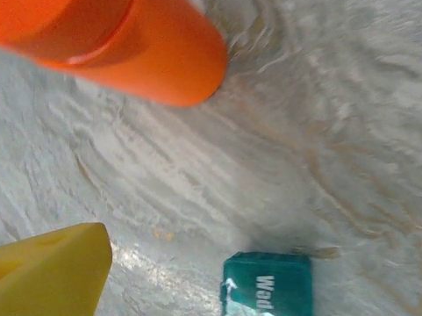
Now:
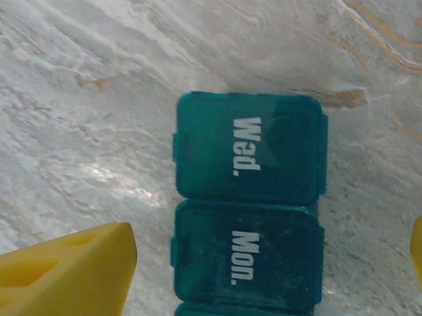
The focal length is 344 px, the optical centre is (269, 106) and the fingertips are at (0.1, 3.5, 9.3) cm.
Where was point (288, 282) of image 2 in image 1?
out of view
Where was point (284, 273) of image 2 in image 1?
out of view
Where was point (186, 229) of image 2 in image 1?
out of view
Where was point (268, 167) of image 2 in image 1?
[278, 308]
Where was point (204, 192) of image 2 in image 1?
out of view
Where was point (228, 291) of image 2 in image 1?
out of view
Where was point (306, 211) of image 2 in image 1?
out of view
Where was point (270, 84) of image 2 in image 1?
[279, 241]
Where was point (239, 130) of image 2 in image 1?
[260, 283]
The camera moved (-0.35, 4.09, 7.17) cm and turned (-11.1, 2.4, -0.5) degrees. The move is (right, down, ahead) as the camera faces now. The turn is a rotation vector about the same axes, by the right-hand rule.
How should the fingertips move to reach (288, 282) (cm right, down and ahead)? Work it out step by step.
In image 1: out of view, so can't triangulate
Depth ≈ 8.8 cm
Right of the camera = (x − centre x) × depth / focal length = (288 − 269) × 8.8 / 344 = 0.5 cm
Down from the camera = (y − centre y) × depth / focal length = (282 − 106) × 8.8 / 344 = 4.5 cm
From the fingertips = (right, down, depth) − fingertips = (0.5, 4.5, 8.8) − (0.1, 3.5, 9.3) = (0.4, 1.0, -0.5) cm
Between the fingers? yes
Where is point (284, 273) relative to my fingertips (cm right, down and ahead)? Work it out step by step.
In image 1: out of view, so can't triangulate
Depth ≈ 8.8 cm
Right of the camera = (x − centre x) × depth / focal length = (284 − 269) × 8.8 / 344 = 0.4 cm
Down from the camera = (y − centre y) × depth / focal length = (273 − 106) × 8.8 / 344 = 4.3 cm
From the fingertips = (right, down, depth) − fingertips = (0.4, 4.3, 8.8) − (0.1, 3.5, 9.3) = (0.3, 0.8, -0.5) cm
Between the fingers? yes
